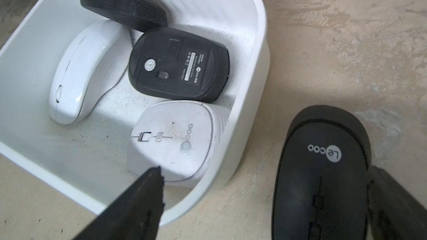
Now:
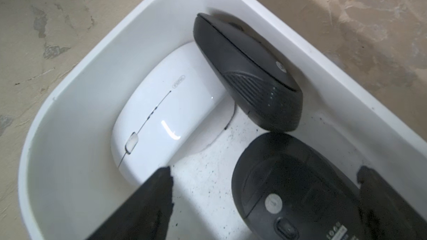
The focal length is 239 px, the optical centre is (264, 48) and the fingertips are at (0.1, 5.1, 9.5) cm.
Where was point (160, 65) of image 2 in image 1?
[72, 41]
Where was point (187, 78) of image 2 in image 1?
[88, 36]
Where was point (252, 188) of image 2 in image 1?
[135, 63]
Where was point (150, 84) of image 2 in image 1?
[67, 54]
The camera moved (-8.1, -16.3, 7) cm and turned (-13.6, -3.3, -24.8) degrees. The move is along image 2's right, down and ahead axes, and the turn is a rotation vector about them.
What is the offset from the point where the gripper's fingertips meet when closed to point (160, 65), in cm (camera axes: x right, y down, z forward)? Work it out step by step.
Same point in image 1: (72, 41)
Lens distortion: small
With the camera's turn undone = (72, 41) rotated by (13.6, 3.3, 24.8) degrees = (113, -95)
Parallax in y = -95 - 65 = -160 px
Pixels from centre = -95 - 48 = -143 px
Depth = (focal length * move down - pixels from centre * move ahead) / parallax = (239 * (-16.3) - (-143) * 7) / (-160) = (-3895.7 - (-1001)) / (-160) = -2894.7 / (-160) = 18.1 cm
Right of the camera: about -8.0 cm
Down from the camera: about 1.2 cm
Offset = (right, down, depth) - fingertips = (-8.0, 1.2, 18.1) - (0.1, 5.1, 9.5) = (-8.1, -3.9, 8.6) cm
Is that point where the fingertips would close? no
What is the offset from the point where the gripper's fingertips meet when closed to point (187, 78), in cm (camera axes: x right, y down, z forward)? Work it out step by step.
Same point in image 1: (88, 36)
Lens distortion: small
With the camera's turn undone = (88, 36) rotated by (13.6, 3.3, 24.8) degrees = (130, -94)
Parallax in y = -94 - 78 = -172 px
Pixels from centre = -94 - 48 = -142 px
Depth = (focal length * move down - pixels from centre * move ahead) / parallax = (239 * (-16.3) - (-142) * 7) / (-172) = (-3895.7 - (-994)) / (-172) = -2901.7 / (-172) = 16.9 cm
Right of the camera = (x - centre x) * depth / focal length = (187 - 264) * 16.9 / 239 = -5.4 cm
Down from the camera = (y - centre y) * depth / focal length = (78 - 48) * 16.9 / 239 = 2.1 cm
Offset = (right, down, depth) - fingertips = (-5.4, 2.1, 16.9) - (0.1, 5.1, 9.5) = (-5.5, -3.0, 7.4) cm
Is that point where the fingertips would close? no
